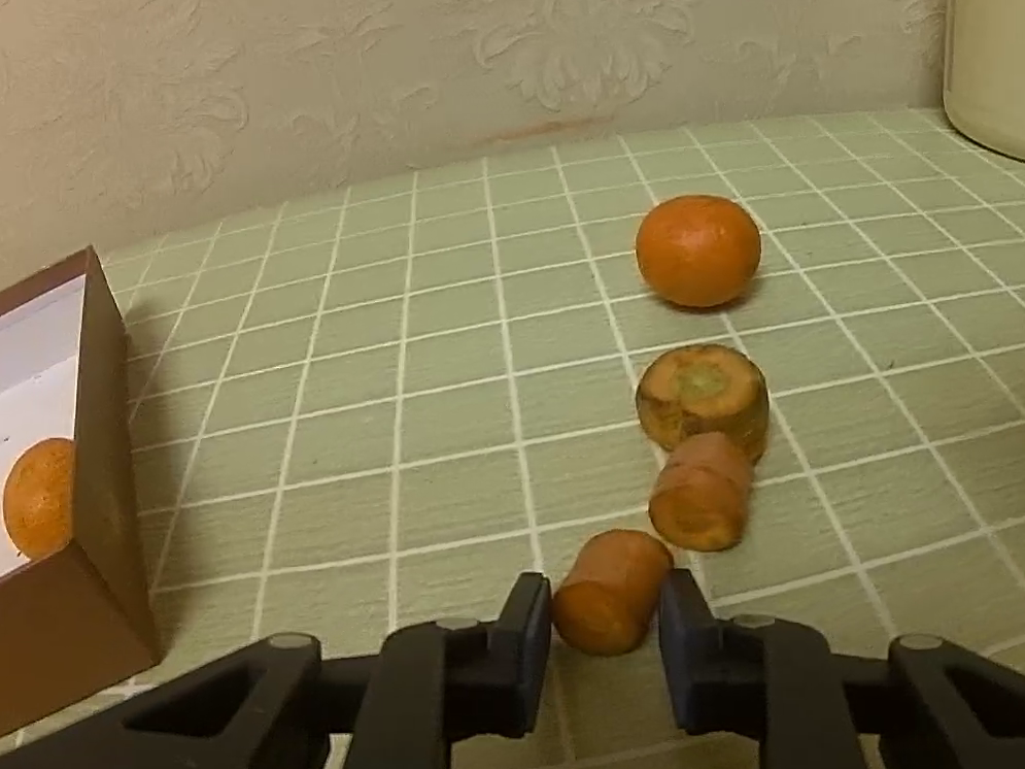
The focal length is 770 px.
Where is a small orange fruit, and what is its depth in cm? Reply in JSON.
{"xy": [697, 241], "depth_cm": 25.0}
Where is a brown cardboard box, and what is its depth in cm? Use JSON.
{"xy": [34, 623], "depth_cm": 13.9}
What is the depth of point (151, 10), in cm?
33.5
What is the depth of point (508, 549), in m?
0.194
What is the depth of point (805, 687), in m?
0.084
